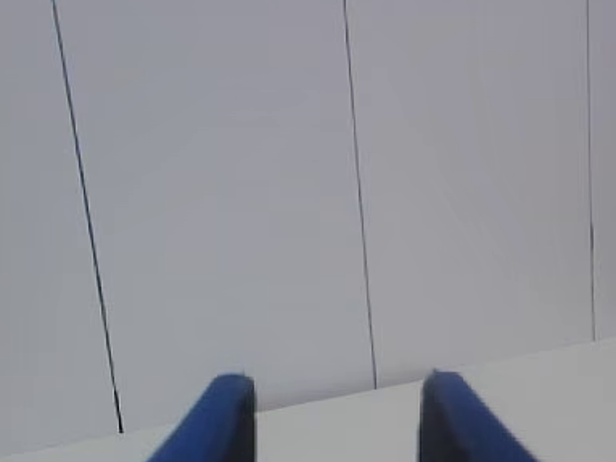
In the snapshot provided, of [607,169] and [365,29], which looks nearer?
[365,29]

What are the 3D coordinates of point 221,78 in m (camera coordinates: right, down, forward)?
(-0.124, -0.218, 1.126)

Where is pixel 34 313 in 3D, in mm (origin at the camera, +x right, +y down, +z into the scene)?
(-390, 117, 1142)

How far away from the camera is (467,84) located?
4.002 ft

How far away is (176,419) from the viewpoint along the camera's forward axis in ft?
4.053

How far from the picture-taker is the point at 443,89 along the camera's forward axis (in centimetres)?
121.1

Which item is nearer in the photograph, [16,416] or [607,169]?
[16,416]

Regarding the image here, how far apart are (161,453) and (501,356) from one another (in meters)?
1.320

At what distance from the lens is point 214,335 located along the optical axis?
3.998 ft

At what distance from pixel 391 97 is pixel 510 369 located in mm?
494

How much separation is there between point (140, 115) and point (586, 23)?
0.706m

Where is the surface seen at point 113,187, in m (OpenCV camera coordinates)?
(-0.276, -0.062, 1.126)

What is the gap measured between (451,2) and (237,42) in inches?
13.00

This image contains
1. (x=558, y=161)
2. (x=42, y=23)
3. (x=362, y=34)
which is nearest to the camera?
(x=42, y=23)

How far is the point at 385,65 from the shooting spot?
1.180 meters

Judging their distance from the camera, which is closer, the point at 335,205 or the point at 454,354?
the point at 335,205

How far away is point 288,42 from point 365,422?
0.565 meters

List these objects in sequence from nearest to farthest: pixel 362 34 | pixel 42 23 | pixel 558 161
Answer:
pixel 42 23 < pixel 362 34 < pixel 558 161

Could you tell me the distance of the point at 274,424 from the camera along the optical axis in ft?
3.914

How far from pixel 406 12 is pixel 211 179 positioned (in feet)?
1.247

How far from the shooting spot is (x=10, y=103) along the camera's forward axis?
1.067 m

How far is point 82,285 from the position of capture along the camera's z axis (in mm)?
1149

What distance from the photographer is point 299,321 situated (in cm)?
124.7
